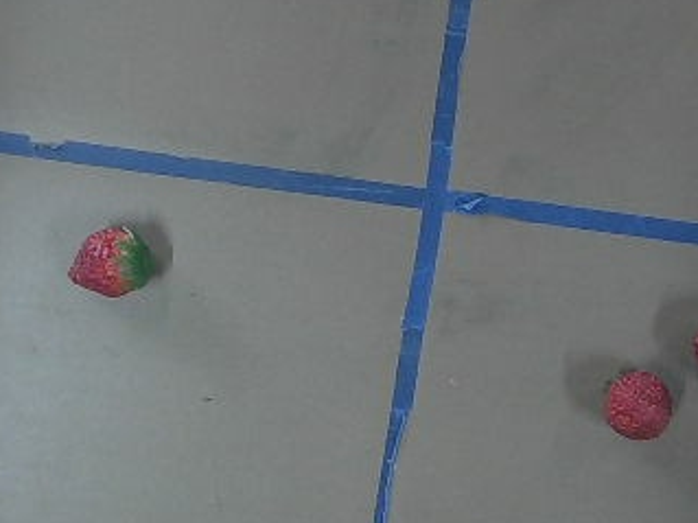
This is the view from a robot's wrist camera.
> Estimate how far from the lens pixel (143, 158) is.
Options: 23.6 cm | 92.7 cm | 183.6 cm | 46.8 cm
46.8 cm
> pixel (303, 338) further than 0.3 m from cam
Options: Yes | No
Yes
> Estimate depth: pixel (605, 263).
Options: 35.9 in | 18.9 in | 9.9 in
18.9 in
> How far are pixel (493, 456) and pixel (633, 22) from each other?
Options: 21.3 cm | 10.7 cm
21.3 cm
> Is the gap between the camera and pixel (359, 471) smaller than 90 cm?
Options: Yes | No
Yes
